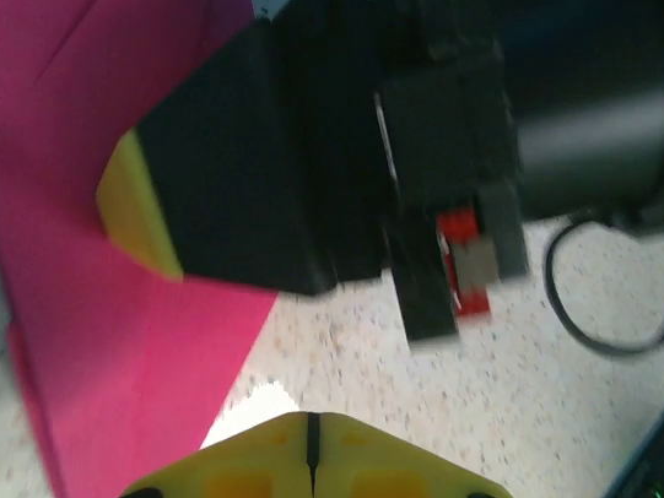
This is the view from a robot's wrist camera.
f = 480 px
As far as I can tell, pixel x=587, y=255 is 0.32 metres from the camera.
Measured point to point, pixel x=146, y=27 and pixel x=587, y=255 are 0.29 metres apart.
As far as I can tell, pixel x=125, y=195 is 0.11 metres from the camera.
Pixel x=341, y=42 appears at a camera distance of 0.10 metres.
Depth comparison of pixel x=146, y=27 and pixel x=468, y=135: the farther is pixel x=146, y=27.
Of pixel x=409, y=427 and pixel x=465, y=269, the shallower in depth is pixel x=465, y=269.
